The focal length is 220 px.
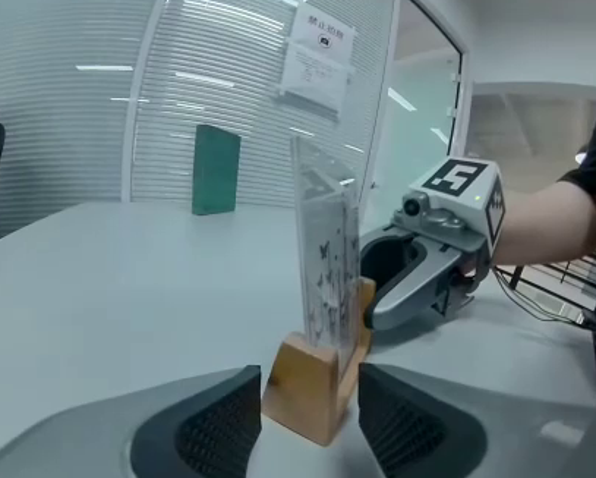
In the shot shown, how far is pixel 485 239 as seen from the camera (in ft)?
0.52

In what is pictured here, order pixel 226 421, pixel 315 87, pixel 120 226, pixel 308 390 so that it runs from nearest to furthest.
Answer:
pixel 226 421, pixel 308 390, pixel 120 226, pixel 315 87

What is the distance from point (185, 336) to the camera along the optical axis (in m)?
0.16

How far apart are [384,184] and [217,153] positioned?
1485 millimetres

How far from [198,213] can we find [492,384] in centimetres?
69.9

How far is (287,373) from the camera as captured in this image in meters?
0.10

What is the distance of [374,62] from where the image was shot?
3.294 feet

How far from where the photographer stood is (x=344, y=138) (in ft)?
3.46

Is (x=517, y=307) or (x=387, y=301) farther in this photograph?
(x=517, y=307)

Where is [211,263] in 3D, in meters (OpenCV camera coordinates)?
(-0.126, 0.034, 0.313)

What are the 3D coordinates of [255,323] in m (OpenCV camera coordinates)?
(-0.040, 0.078, 0.195)

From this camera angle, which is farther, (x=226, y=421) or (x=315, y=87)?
(x=315, y=87)

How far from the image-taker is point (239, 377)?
0.09 m

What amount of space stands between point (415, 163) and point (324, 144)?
106.3 cm

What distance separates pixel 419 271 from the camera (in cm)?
16.0

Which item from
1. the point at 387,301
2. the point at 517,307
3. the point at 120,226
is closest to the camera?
the point at 387,301

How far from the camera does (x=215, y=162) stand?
0.63 m

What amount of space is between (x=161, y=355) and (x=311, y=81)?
110.5 centimetres

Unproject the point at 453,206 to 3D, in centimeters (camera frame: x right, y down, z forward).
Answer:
(14.1, -3.3, 17.6)

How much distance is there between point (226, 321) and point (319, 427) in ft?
0.41

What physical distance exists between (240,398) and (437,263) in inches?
6.64

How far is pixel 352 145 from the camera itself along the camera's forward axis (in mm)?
1087

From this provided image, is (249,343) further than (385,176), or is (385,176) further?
(385,176)
